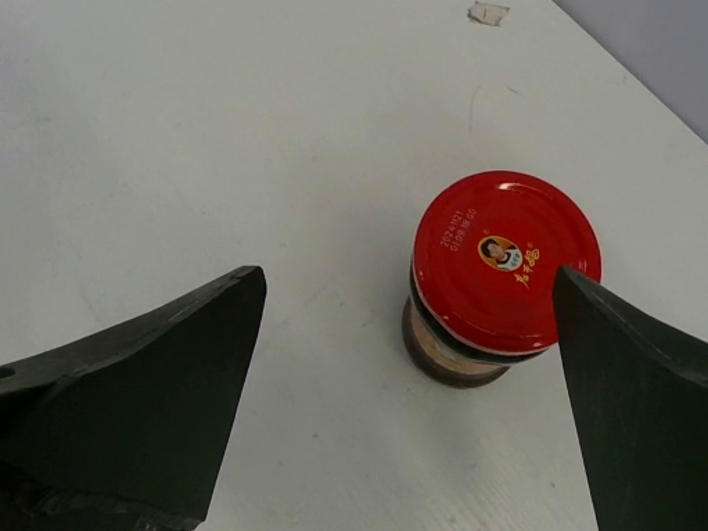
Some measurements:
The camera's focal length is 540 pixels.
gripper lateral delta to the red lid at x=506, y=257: Right 0.03m.
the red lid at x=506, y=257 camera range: 0.18m.
